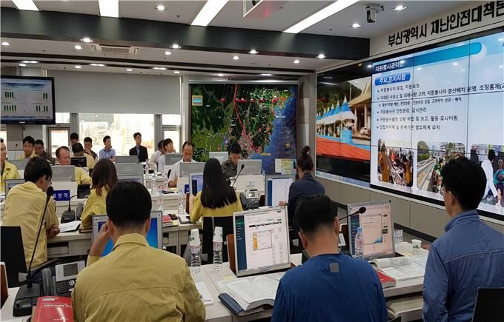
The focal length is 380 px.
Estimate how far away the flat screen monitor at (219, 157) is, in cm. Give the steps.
Endpoints: (208, 156), (228, 156)
True span ≈ 36.2 cm
Span in pixels = 228 - 208 = 20 px
Depth = focal length * true span / span in pixels = 380 * 36.2 / 20 = 687.8 cm
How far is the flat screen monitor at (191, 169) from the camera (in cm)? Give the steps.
Endpoints: (179, 169), (203, 169)
True span ≈ 33.7 cm
Span in pixels = 203 - 179 = 24 px
Depth = focal length * true span / span in pixels = 380 * 33.7 / 24 = 533.6 cm
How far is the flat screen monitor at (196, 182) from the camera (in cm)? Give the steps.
Endpoints: (195, 172), (195, 195)
True span ≈ 28.0 cm
Span in pixels = 195 - 172 = 23 px
Depth = focal length * true span / span in pixels = 380 * 28.0 / 23 = 462.6 cm
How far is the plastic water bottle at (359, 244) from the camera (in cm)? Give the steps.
Endpoints: (359, 227), (359, 258)
True span ≈ 21.3 cm
Span in pixels = 258 - 227 = 31 px
Depth = focal length * true span / span in pixels = 380 * 21.3 / 31 = 261.1 cm
